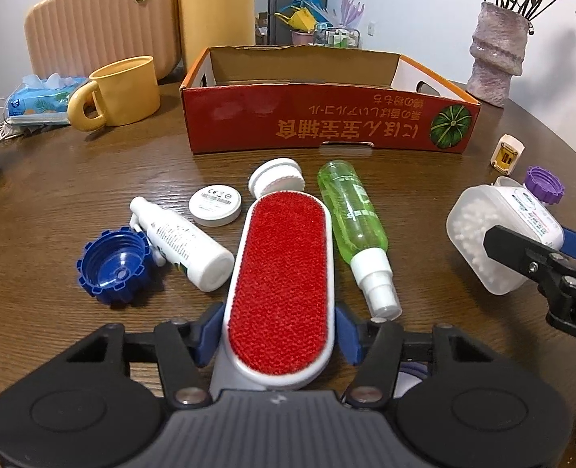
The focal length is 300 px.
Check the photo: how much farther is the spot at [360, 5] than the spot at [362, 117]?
1.329 m
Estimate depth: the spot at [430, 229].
0.229 m
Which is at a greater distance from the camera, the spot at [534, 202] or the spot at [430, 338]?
the spot at [534, 202]
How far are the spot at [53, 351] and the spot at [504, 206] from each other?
0.290 m
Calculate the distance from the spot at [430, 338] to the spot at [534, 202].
0.149 m
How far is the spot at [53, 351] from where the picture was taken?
0.137 m
